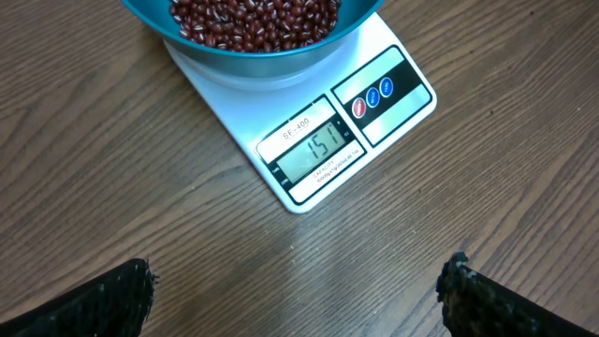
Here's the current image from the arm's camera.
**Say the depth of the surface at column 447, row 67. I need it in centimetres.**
26.8 centimetres

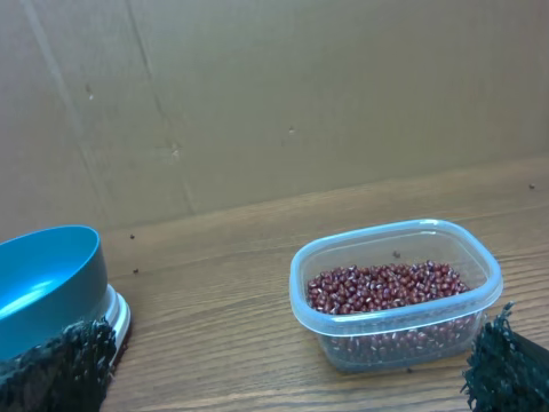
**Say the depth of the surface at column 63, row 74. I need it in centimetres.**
55.8 centimetres

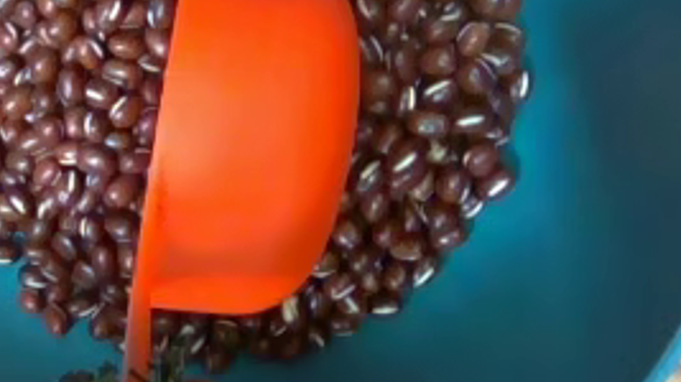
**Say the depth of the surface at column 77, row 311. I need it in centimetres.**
17.5 centimetres

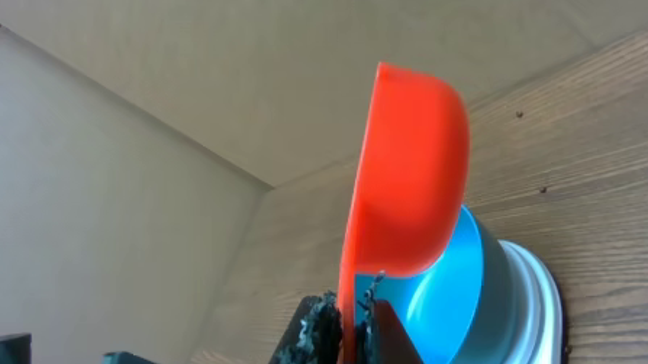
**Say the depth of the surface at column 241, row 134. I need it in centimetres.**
90.4 centimetres

